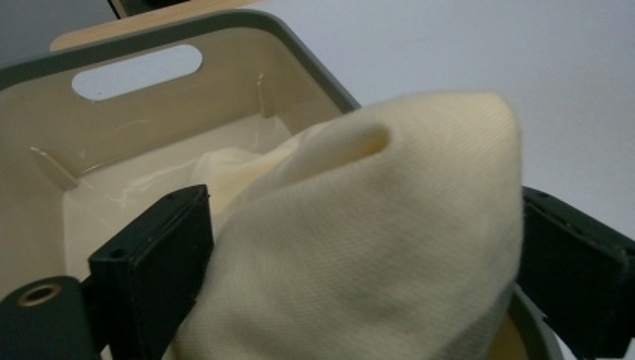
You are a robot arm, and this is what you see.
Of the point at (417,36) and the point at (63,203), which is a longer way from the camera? point at (417,36)
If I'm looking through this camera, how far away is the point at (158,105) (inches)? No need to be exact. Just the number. 10
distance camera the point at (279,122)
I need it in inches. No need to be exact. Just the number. 11
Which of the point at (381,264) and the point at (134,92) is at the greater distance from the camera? point at (134,92)
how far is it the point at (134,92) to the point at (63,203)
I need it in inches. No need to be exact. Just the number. 4
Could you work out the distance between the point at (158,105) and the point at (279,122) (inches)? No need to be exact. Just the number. 4
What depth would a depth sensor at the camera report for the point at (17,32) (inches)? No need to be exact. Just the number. 44
